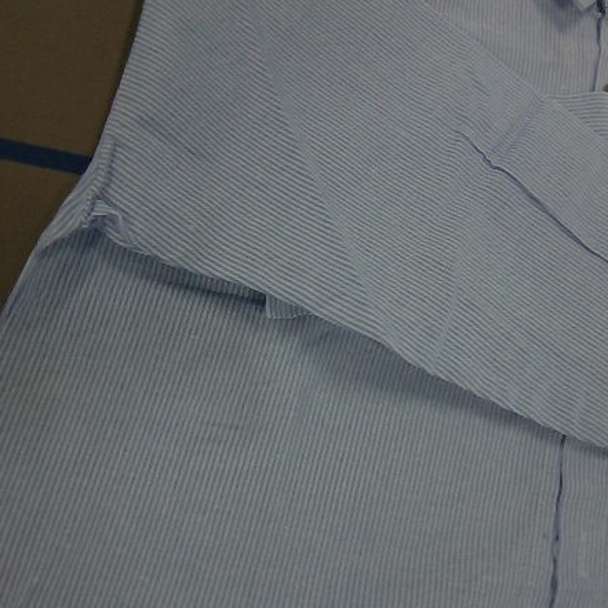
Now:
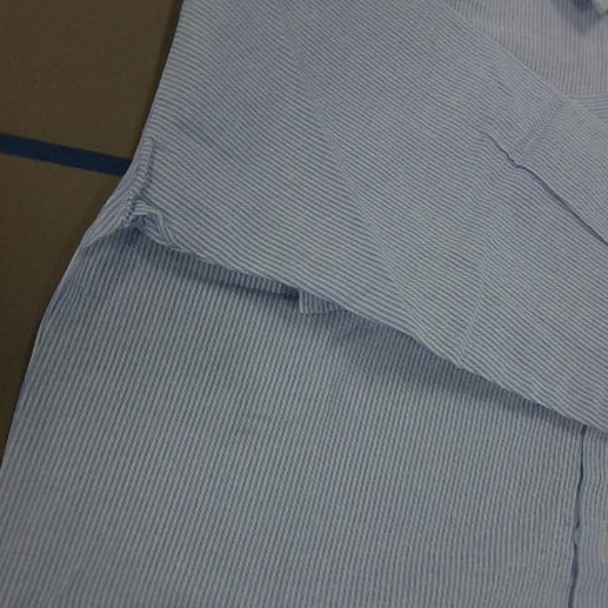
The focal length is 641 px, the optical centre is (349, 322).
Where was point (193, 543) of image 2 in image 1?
[154, 558]
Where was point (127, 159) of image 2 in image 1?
[87, 157]
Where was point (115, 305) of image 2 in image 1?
[75, 309]
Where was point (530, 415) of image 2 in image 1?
[507, 423]
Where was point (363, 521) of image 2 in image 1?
[332, 534]
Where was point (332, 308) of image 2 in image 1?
[301, 313]
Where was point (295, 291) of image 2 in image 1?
[262, 296]
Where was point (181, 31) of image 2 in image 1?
[149, 28]
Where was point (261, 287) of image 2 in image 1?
[228, 291]
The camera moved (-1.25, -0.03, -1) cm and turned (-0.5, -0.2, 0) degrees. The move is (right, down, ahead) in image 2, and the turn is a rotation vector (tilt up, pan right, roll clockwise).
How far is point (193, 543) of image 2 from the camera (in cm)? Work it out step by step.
In image 1: (154, 558)
Lens distortion: small
Without the rotation = (154, 558) rotated by (0.5, 0.2, 0) degrees = (157, 551)
Parallax in x = 157 − 193 = -36 px
Pixels from centre = 157 − 349 = -192 px
Depth = (focal length × move right − pixels from centre × move ahead) ÷ parallax = (641 × (-1.25) − (-192) × (-1)) ÷ (-36) = (-801.25 − 192) ÷ (-36) = -993.25 ÷ (-36) = 27.6 cm
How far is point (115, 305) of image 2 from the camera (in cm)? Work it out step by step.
In image 1: (75, 309)
Lens distortion: small
Without the rotation = (75, 309) rotated by (0.5, 0.2, 0) degrees = (78, 303)
Parallax in x = 78 − 115 = -37 px
Pixels from centre = 78 − 349 = -271 px
Depth = (focal length × move right − pixels from centre × move ahead) ÷ parallax = (641 × (-1.25) − (-271) × (-1)) ÷ (-37) = (-801.25 − 271) ÷ (-37) = -1072.25 ÷ (-37) = 29.0 cm
